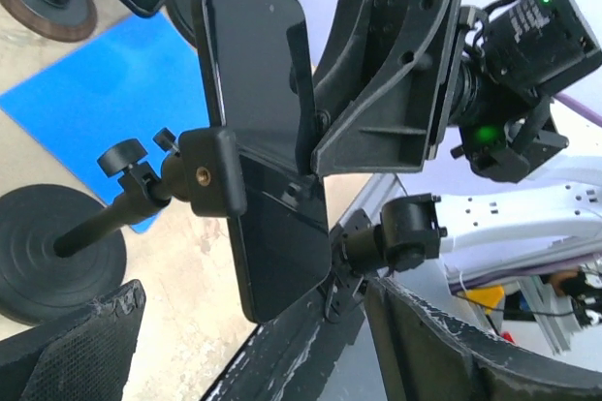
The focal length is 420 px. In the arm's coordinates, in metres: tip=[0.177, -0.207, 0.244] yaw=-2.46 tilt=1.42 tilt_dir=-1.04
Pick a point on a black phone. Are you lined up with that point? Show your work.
Black phone: pixel (249, 18)
Spot straight below the gripper: (34, 369)
Gap right in the picture ≈ -0.029 m (measured parallel to the ground, though from here the point appears right of the landing spot)
Gap up in the picture ≈ 0.104 m
Picture right, in the arm's axes = (cos(yaw), sin(yaw)) = (cos(-2.46), sin(-2.46)) = (-0.777, -0.630)
Picture up, in the arm's axes = (-sin(yaw), cos(yaw)) = (0.630, -0.777)
Move = gap right × picture right + gap up × picture up = -0.029 × (-0.777, -0.630) + 0.104 × (0.630, -0.777) = (0.088, -0.063) m
Goal = tip + move = (0.177, -0.207) + (0.088, -0.063) = (0.265, -0.270) m
Distance to move = √(0.088² + (-0.063)²) = 0.108 m
Lined up (within 0.02 m)? 0.108 ≥ 0.02, so no
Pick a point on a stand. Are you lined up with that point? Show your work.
Stand: pixel (51, 5)
Spot straight below the gripper: (34, 369)
Gap right in the picture ≈ -0.081 m (measured parallel to the ground, though from here the point appears right of the landing spot)
Gap up in the picture ≈ 0.312 m
Picture right, in the arm's axes = (cos(yaw), sin(yaw)) = (cos(-2.46), sin(-2.46)) = (-0.777, -0.630)
Picture up, in the arm's axes = (-sin(yaw), cos(yaw)) = (0.630, -0.777)
Move = gap right × picture right + gap up × picture up = -0.081 × (-0.777, -0.630) + 0.312 × (0.630, -0.777) = (0.259, -0.191) m
Goal = tip + move = (0.177, -0.207) + (0.259, -0.191) = (0.436, -0.398) m
Distance to move = √(0.259² + (-0.191)²) = 0.322 m
Lined up (within 0.02 m)? 0.322 ≥ 0.02, so no
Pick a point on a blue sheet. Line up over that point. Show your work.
Blue sheet: pixel (120, 91)
Spot straight below the gripper: (34, 369)
Gap right in the picture ≈ 0.001 m
Gap up in the picture ≈ 0.267 m
Picture right, in the arm's axes = (cos(yaw), sin(yaw)) = (cos(-2.46), sin(-2.46)) = (-0.777, -0.630)
Picture up, in the arm's axes = (-sin(yaw), cos(yaw)) = (0.630, -0.777)
Move = gap right × picture right + gap up × picture up = 0.001 × (-0.777, -0.630) + 0.267 × (0.630, -0.777) = (0.167, -0.208) m
Goal = tip + move = (0.177, -0.207) + (0.167, -0.208) = (0.344, -0.415) m
Distance to move = √(0.167² + (-0.208)²) = 0.267 m
Lined up already (within 0.02 m)? 0.267 ≥ 0.02, so no
